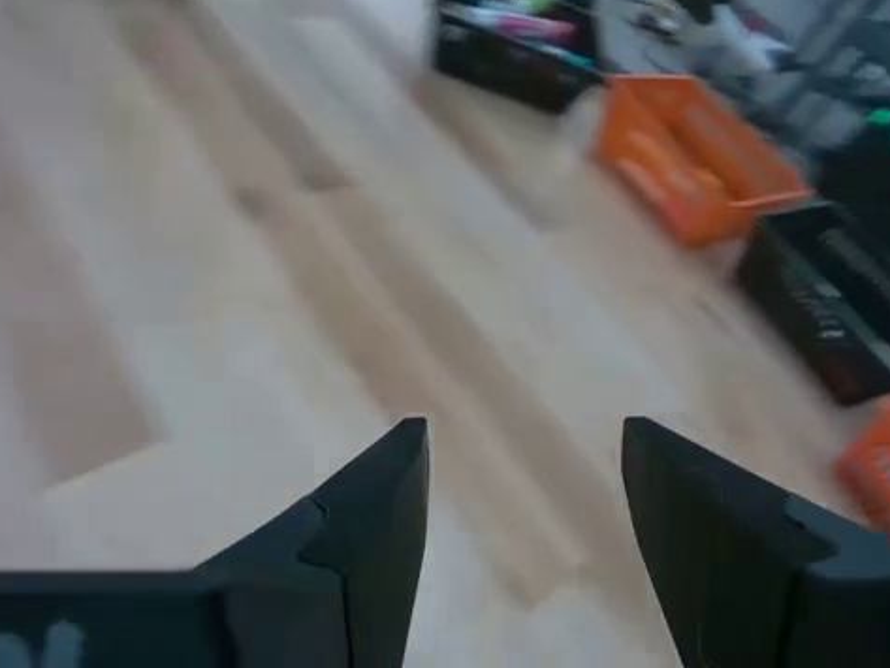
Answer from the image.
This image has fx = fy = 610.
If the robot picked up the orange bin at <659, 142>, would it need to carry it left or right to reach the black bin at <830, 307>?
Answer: Right
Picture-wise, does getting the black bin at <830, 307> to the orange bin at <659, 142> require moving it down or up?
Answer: Up
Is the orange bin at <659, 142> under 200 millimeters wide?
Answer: Yes
